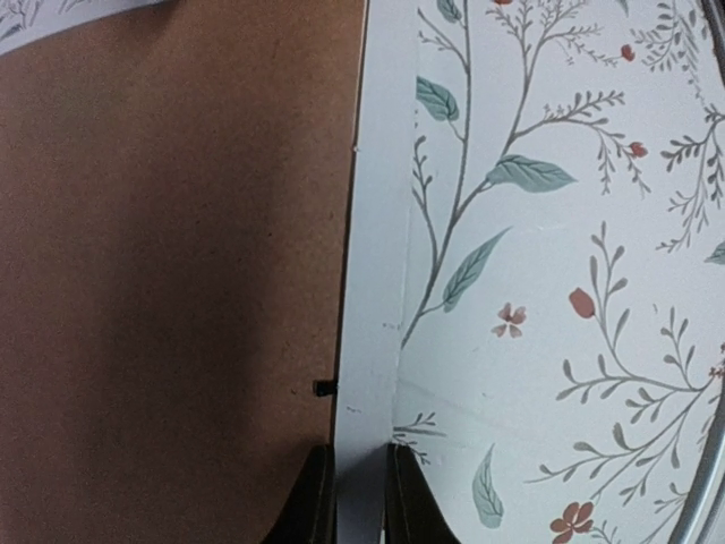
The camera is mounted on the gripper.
How far from the camera would you say the point at (x=128, y=206) is?
=> Depth: 10.7 cm.
Roughly how far is the point at (x=258, y=469) from the point at (x=128, y=206) in the actual scene?
=> Looks like 9.0 cm.
Let me know the depth of the point at (x=495, y=506).
=> Estimated at 10.5 cm.
At what distance from the camera does the point at (x=271, y=481) appear?
=> Approximately 9.9 cm.
Find the distance between the point at (x=480, y=156) and the point at (x=561, y=511).
=> Approximately 12.4 cm.
Looking at this photo, what's the depth of the point at (x=258, y=469)?
=> Estimated at 10.0 cm.
How far away does the point at (x=561, y=511) sit from the point where this was shot?
=> I'd say 10.3 cm.
